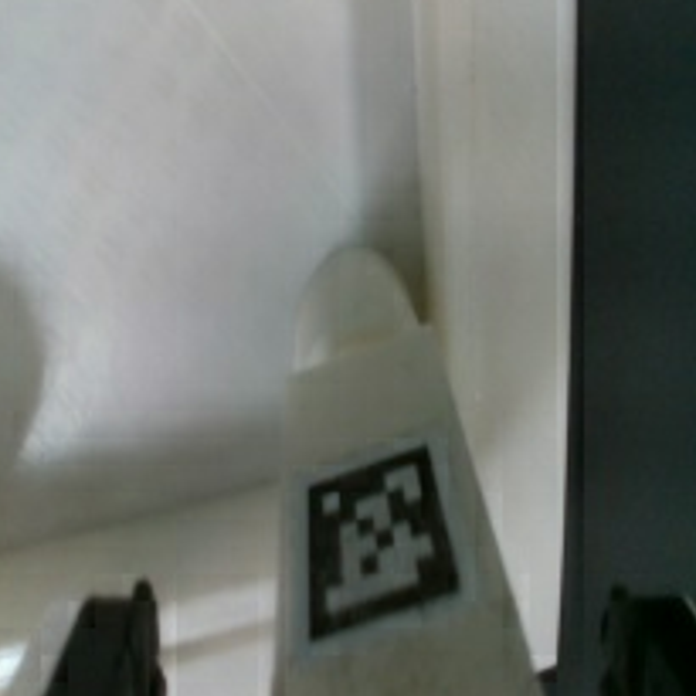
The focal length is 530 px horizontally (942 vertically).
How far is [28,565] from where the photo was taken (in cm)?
14.5

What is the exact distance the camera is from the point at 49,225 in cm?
13.1

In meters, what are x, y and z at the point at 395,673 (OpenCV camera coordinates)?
(0.006, 0.024, 0.069)

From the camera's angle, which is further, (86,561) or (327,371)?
(86,561)

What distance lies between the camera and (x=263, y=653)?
13.2 centimetres

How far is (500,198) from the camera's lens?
0.361 feet

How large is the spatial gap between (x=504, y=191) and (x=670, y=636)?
5.5cm

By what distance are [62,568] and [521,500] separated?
11.8cm

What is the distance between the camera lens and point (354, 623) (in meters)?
0.074

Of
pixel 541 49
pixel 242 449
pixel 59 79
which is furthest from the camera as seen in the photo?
pixel 242 449

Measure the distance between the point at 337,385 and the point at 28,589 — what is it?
0.094 meters

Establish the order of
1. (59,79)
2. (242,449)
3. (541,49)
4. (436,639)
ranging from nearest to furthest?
(436,639) < (541,49) < (59,79) < (242,449)

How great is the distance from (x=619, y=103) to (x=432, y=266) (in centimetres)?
5.5

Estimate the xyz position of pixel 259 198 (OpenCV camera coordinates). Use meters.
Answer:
(-0.022, -0.021, 0.133)

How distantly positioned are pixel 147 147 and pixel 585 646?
157 mm

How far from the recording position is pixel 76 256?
133 mm

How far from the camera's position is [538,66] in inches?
4.10

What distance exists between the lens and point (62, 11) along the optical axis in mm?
121

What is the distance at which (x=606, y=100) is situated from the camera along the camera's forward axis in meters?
0.136

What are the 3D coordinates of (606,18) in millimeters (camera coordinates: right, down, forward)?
(63, -45, 132)

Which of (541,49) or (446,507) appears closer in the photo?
(446,507)

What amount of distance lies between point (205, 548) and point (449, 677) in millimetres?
86
